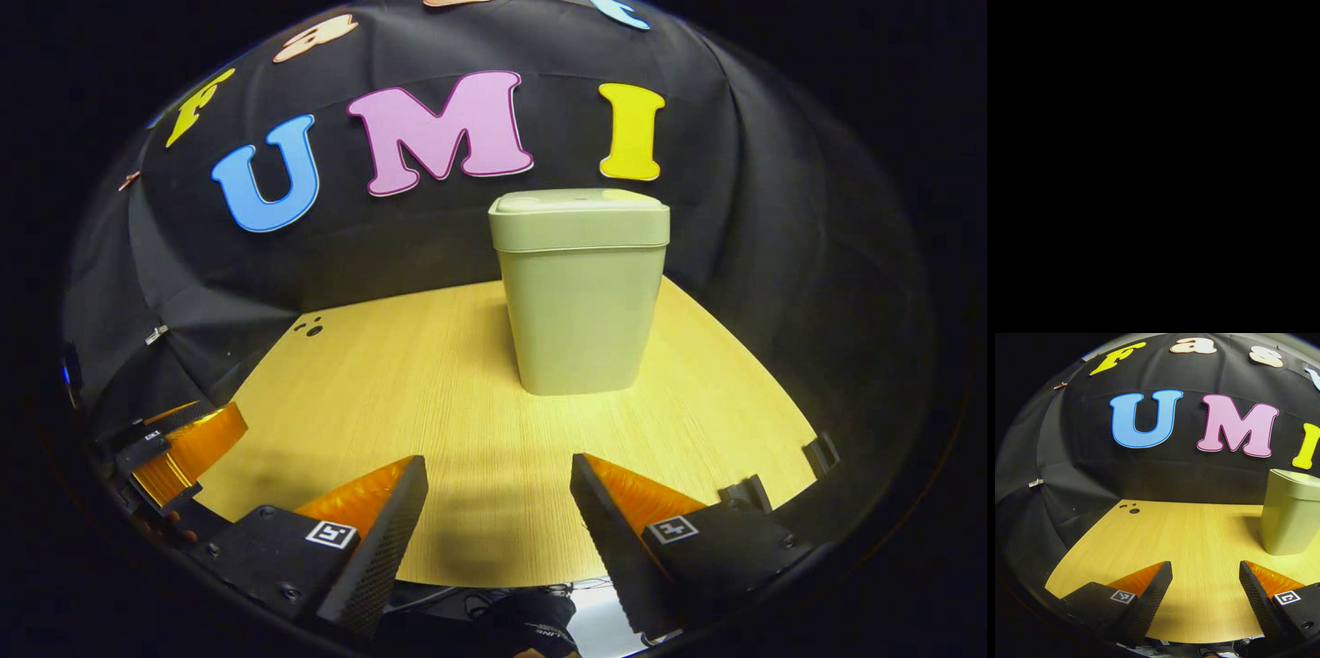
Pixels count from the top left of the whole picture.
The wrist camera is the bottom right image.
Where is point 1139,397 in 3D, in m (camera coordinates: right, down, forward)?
(-0.125, -0.476, 0.503)

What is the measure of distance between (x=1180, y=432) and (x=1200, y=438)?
0.295 feet

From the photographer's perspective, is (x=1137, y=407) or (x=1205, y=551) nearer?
(x=1205, y=551)

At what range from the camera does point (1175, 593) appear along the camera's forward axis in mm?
267

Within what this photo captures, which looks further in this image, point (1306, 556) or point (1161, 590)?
point (1306, 556)

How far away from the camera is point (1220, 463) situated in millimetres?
573

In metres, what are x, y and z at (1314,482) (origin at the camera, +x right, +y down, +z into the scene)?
(0.339, -0.038, 0.176)

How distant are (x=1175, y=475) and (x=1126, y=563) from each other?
0.471 metres

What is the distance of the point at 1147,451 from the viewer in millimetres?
632

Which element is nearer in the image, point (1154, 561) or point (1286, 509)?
point (1286, 509)

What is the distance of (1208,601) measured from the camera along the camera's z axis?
0.228 metres

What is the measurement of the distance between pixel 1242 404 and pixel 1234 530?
0.599 m

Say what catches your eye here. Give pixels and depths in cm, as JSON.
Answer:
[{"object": "light wooden table", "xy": [1185, 536], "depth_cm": 49.0}, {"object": "pale green desktop garbage bin", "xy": [1295, 518], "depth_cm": 22.8}]

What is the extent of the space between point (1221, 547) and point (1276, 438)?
1.871 feet

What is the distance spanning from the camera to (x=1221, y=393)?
0.414 meters

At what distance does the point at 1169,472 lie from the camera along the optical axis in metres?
0.665

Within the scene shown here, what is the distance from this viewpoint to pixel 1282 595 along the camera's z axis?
44 millimetres

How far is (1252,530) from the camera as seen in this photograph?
45.4cm
